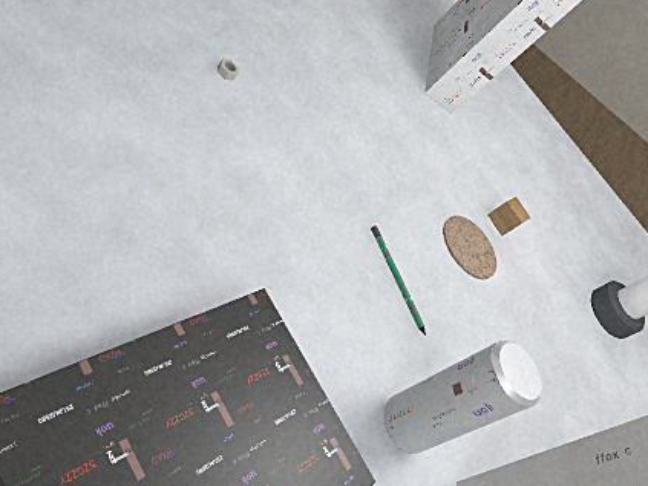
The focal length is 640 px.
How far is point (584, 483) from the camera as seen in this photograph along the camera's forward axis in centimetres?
46.5

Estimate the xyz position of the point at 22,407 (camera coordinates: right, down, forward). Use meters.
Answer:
(-0.155, 0.084, 0.330)

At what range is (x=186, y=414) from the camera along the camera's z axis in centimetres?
38.1

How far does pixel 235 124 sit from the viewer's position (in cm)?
63.5

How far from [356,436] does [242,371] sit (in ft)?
0.510

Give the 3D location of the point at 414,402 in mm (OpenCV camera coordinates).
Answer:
(75, 131, 526)

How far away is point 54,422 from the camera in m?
0.335

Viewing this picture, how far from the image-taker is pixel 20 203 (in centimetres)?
45.6

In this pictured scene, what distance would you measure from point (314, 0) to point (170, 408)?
2.120ft

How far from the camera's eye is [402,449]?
54.6 cm

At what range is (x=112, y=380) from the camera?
36.5cm

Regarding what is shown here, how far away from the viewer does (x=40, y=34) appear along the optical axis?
0.545 meters
